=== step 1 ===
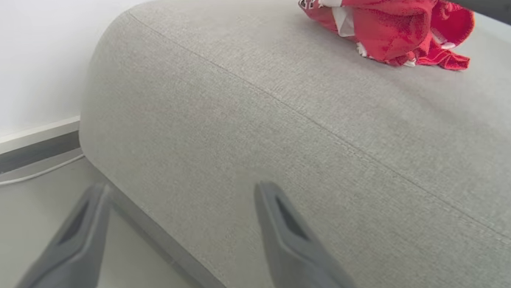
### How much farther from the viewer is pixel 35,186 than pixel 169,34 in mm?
165 millimeters

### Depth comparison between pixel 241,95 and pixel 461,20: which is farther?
Pixel 461,20

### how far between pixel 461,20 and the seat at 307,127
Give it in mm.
233 millimeters

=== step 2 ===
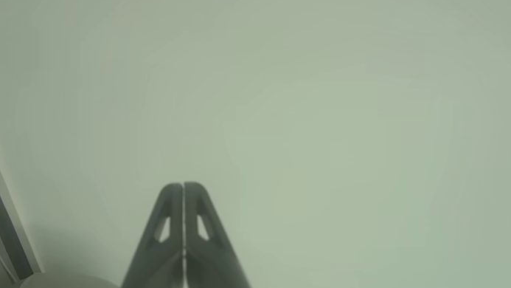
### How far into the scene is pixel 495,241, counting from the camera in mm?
888 millimeters

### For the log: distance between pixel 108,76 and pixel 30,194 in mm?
350 millimeters

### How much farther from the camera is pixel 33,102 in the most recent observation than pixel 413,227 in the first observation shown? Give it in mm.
325 millimeters

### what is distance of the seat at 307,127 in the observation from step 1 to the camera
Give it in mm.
343 millimeters

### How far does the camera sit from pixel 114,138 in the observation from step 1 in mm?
459 millimeters

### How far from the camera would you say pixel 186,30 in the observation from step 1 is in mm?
415 millimeters

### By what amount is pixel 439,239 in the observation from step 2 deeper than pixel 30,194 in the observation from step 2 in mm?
151 millimeters

